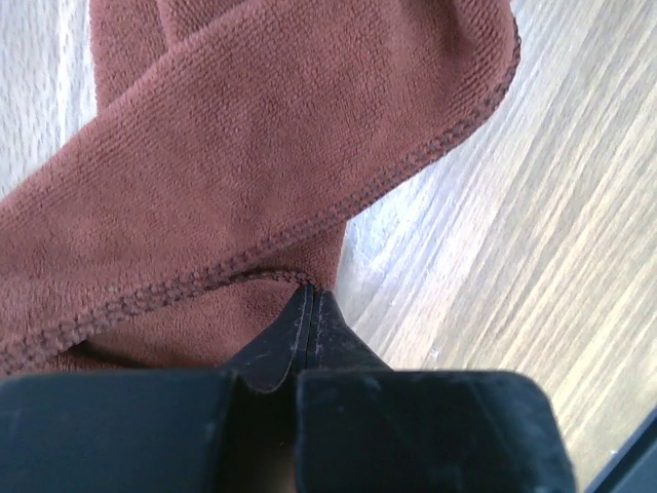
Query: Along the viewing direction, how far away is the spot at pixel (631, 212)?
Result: approximately 16.7 cm
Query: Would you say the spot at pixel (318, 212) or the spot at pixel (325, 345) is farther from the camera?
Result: the spot at pixel (318, 212)
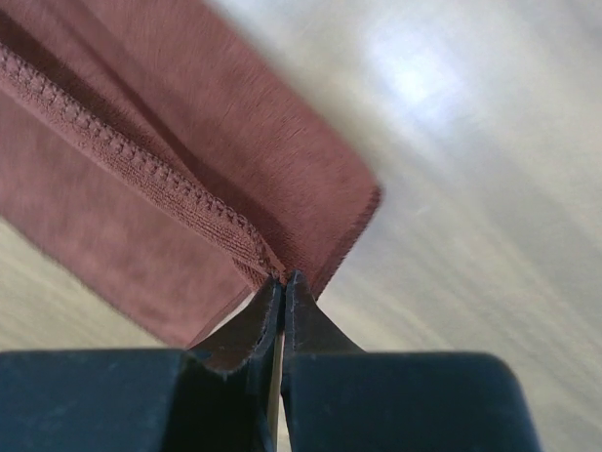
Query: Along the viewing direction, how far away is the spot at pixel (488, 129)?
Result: approximately 18.3 cm
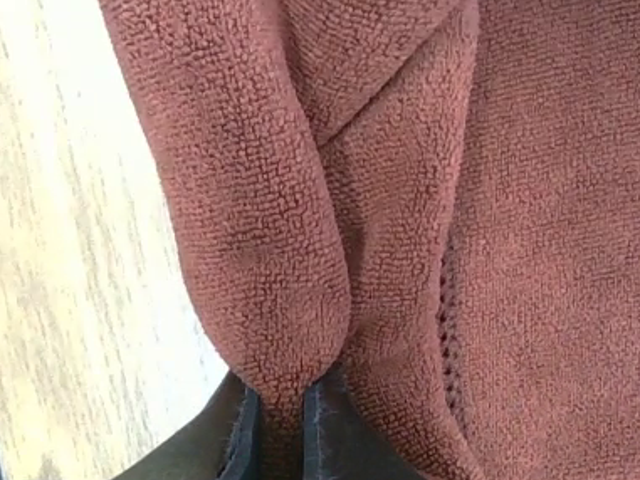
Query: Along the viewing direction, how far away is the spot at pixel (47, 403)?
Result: approximately 17.7 cm
